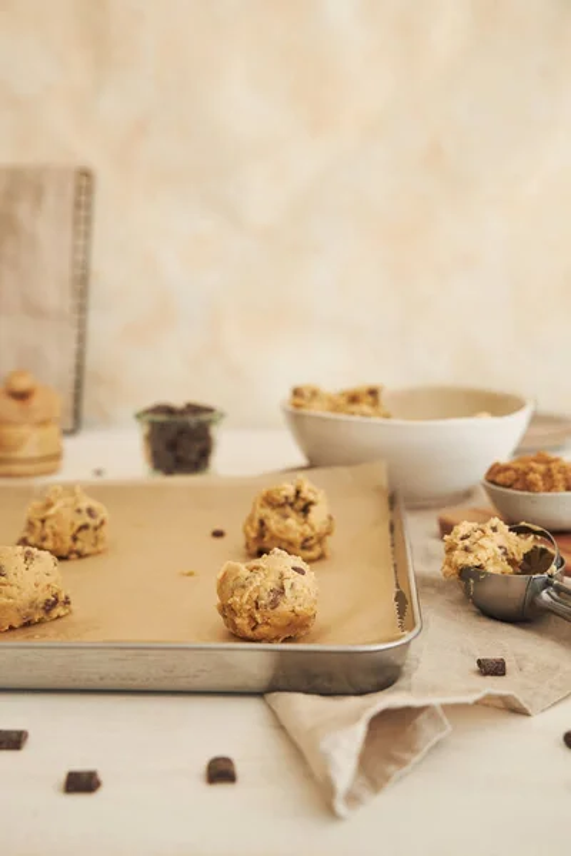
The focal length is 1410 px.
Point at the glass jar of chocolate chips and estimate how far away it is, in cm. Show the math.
Pixel: (179, 437)
Edge pixels: (144, 444), (223, 417)
Span in the image = √((223 − 144)² + (444 − 417)²) = 83 px
True span ≈ 7.5 cm
Distance from the camera = focal length × true span / span in the image = 1410 × 7.5 / 83 = 127.4 cm
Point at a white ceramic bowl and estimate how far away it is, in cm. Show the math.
Pixel: (420, 438)
Edge pixels: (297, 441), (523, 432)
Span in the image = √((523 − 297)² + (441 − 432)²) = 226 px
True span ≈ 18.6 cm
Distance from the camera = focal length × true span / span in the image = 1410 × 18.6 / 226 = 116.0 cm
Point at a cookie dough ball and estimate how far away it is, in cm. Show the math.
Pixel: (267, 598)
Edge pixels: (219, 598), (316, 597)
Span in the image = √((316 − 219)² + (598 − 597)²) = 97 px
True span ≈ 6.0 cm
Distance from the camera = focal length × true span / span in the image = 1410 × 6.0 / 97 = 87.2 cm
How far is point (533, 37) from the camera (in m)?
1.483
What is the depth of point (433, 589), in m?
0.971
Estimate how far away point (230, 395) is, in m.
1.587
